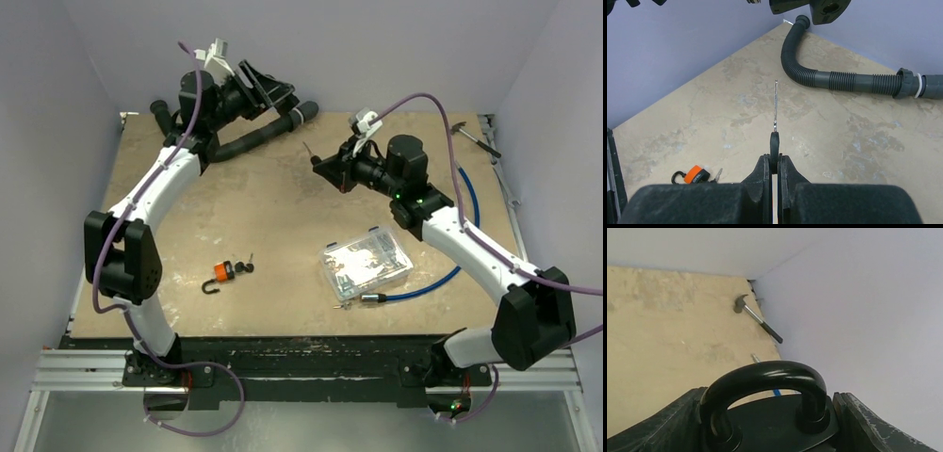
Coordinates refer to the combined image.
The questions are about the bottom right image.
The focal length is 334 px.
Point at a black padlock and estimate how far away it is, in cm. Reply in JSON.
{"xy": [771, 444], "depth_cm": 11.3}
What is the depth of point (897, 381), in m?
0.761
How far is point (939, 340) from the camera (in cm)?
71.2
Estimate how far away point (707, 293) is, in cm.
69.6
